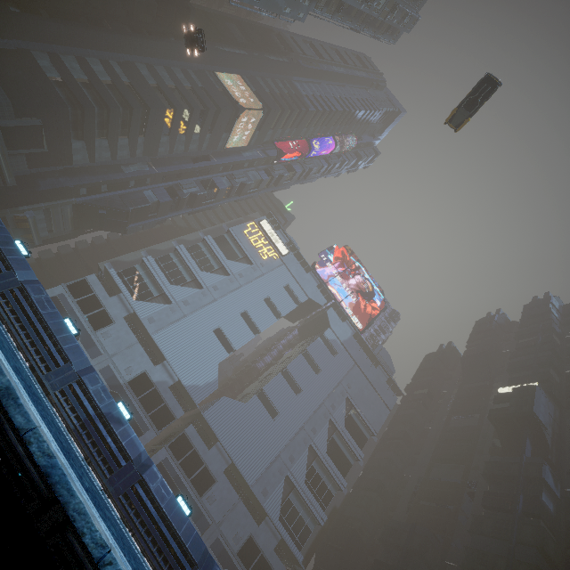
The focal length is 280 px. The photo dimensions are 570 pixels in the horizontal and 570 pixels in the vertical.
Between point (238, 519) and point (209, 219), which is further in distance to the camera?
point (209, 219)

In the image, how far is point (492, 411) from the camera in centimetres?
4484

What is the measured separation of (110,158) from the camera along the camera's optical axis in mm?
41281

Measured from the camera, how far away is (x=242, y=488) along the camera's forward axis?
41.8m

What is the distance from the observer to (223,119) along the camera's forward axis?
4834 cm

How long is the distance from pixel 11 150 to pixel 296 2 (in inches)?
1576

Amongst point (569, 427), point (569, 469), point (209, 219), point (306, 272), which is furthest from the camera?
point (209, 219)

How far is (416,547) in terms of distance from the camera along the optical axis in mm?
35594

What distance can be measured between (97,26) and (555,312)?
94404mm

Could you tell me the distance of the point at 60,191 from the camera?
121 feet

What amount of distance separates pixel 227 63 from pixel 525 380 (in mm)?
76308

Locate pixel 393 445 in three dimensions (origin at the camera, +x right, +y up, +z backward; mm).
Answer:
(21132, -31394, -55656)

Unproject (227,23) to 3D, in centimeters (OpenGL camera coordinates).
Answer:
(-1082, 4924, -5369)

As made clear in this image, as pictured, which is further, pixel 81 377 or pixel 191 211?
pixel 191 211

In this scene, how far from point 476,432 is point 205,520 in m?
45.8

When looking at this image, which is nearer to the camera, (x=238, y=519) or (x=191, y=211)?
(x=238, y=519)

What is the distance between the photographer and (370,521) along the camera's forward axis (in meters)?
46.0

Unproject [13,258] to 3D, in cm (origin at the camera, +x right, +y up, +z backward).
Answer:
(-1520, 147, -1597)

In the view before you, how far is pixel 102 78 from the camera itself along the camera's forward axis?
3644cm

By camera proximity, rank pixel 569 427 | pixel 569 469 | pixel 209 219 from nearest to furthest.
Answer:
1. pixel 569 469
2. pixel 569 427
3. pixel 209 219

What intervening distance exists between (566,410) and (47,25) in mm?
85869

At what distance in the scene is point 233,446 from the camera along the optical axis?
1609 inches

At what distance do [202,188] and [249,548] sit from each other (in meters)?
55.2
